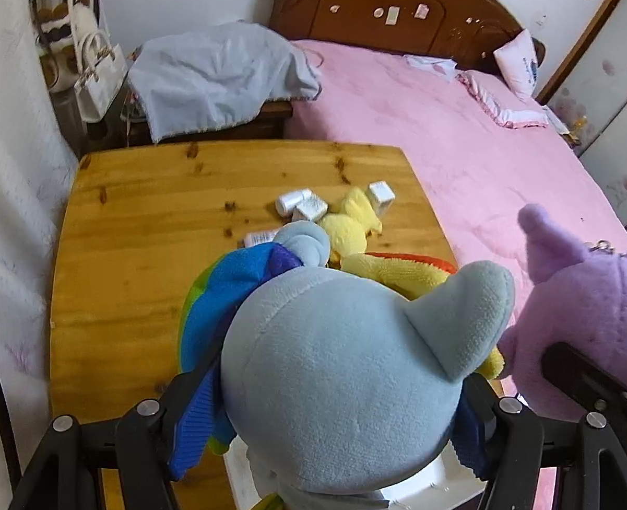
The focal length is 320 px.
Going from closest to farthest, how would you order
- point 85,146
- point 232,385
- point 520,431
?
1. point 520,431
2. point 232,385
3. point 85,146

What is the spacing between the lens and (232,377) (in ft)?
0.303

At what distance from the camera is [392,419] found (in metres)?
0.075

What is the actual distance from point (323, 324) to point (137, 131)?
93.3 centimetres

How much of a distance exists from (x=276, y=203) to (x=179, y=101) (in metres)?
0.528

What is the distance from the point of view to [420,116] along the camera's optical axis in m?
0.990

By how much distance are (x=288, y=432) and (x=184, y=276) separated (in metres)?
0.381

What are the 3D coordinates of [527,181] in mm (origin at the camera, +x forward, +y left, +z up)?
(1016, -825, 287)

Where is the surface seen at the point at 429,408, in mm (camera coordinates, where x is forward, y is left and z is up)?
(76, -32, -42)

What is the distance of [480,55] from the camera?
4.361 ft

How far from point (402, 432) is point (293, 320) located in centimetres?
4.4

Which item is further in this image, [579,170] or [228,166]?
[579,170]

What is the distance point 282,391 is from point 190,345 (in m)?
0.050

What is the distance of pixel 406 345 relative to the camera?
0.275 feet

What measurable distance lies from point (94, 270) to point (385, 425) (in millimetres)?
464

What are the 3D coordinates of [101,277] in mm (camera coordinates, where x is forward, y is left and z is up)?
(387, 306, -32)

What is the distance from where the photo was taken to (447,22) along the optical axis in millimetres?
1098

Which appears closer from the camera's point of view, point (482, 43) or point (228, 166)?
point (228, 166)

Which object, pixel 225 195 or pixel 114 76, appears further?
pixel 114 76

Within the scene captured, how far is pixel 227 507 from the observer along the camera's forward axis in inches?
11.02

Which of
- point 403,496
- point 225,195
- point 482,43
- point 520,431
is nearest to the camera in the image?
point 520,431

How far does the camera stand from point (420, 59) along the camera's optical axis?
1224 mm

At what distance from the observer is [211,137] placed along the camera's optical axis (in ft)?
2.953
